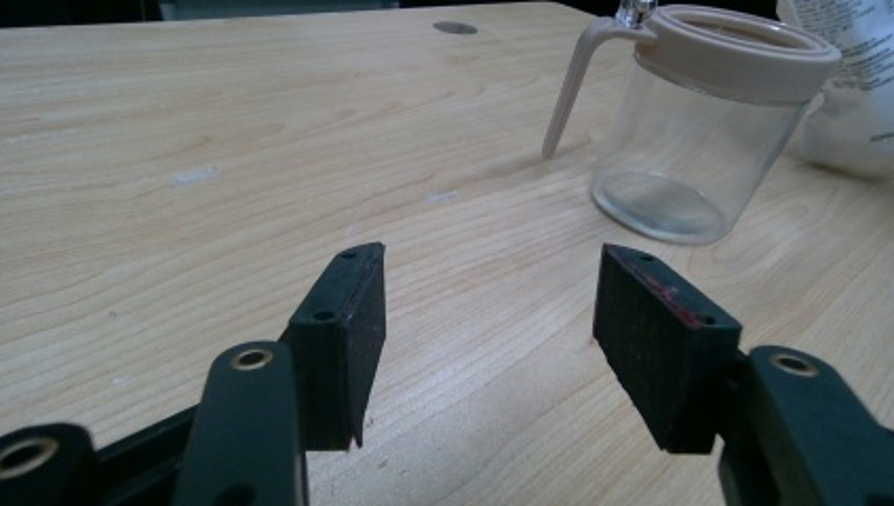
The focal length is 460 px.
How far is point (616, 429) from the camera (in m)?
0.148
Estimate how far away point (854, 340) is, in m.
0.191
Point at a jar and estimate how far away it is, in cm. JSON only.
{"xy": [701, 127], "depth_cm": 19.6}
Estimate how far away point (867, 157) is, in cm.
30.3
